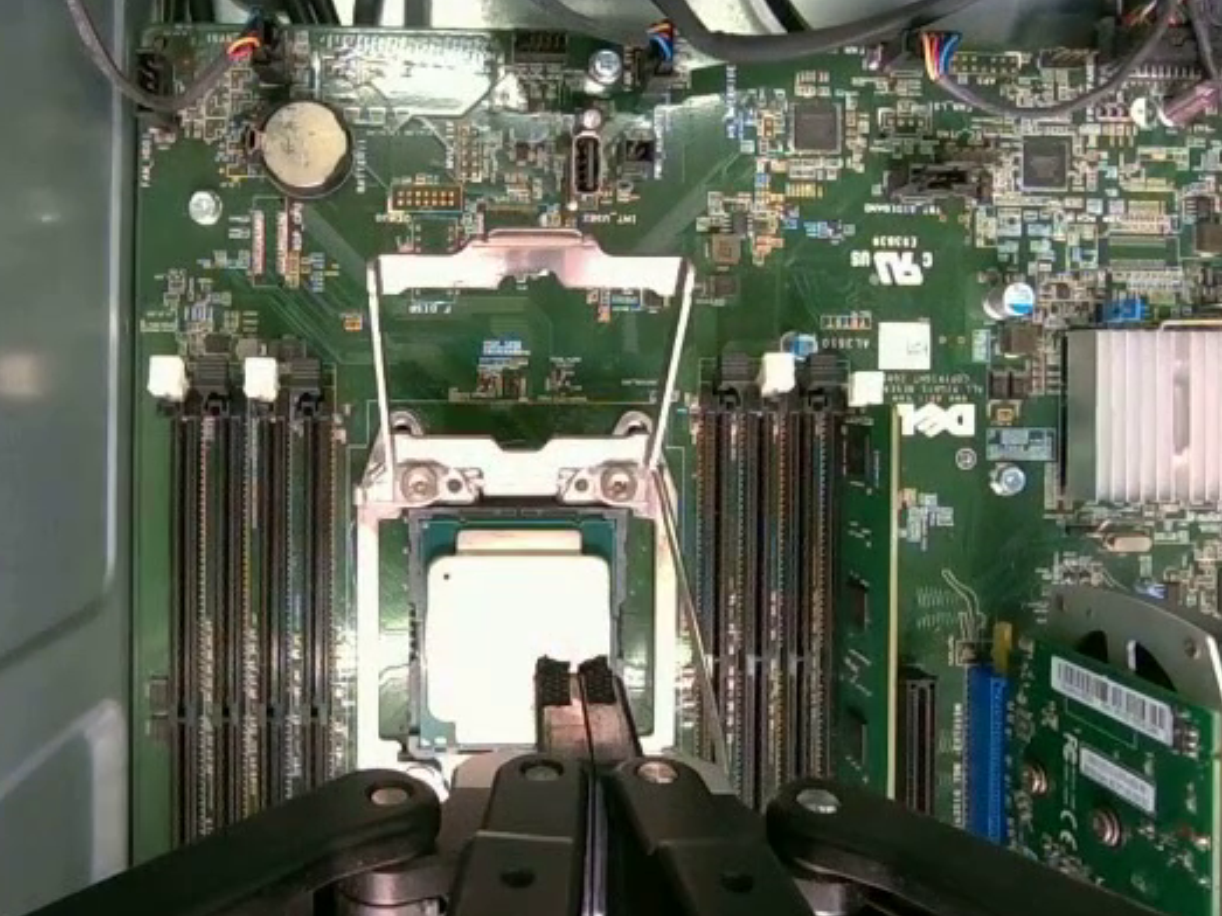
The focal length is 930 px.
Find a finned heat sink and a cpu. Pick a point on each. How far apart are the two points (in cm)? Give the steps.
Finned heat sink: pixel (1164, 417), depth: about 21.9 cm
Cpu: pixel (517, 632), depth: about 21.6 cm
Difference across the image: about 16.3 cm
Depth difference = 21.9 - 21.6 = 0.3 cm
Straight-line distance = sqrt(difference across the image^2 + depth difference^2) = sqrt(16.3^2 + 0.3^2) = 16.3 cm
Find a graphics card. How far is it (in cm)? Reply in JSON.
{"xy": [1148, 746], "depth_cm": 17.4}
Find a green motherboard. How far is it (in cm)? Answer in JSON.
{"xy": [484, 136], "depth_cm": 22.4}
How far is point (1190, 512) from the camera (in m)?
0.233
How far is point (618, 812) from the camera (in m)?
0.107
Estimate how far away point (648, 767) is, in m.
0.115
